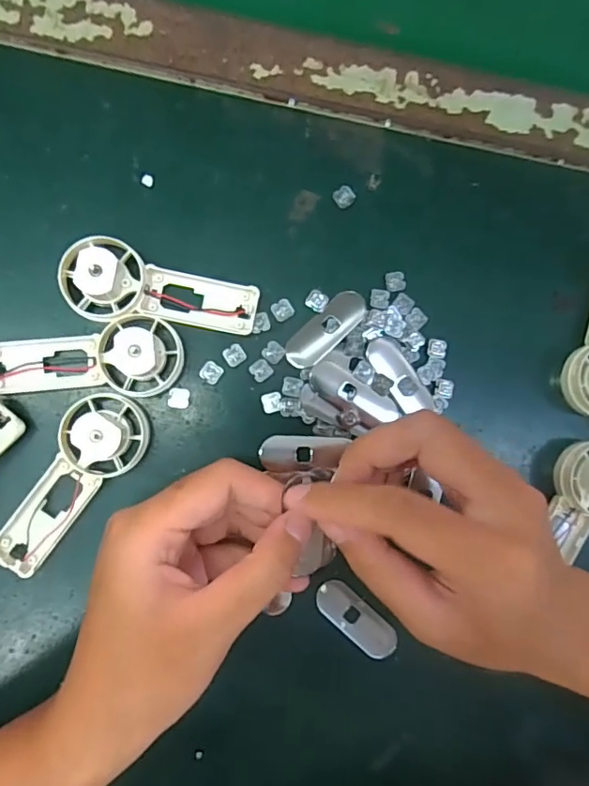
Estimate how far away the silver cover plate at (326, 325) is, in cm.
27.9
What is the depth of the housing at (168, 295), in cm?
26.0
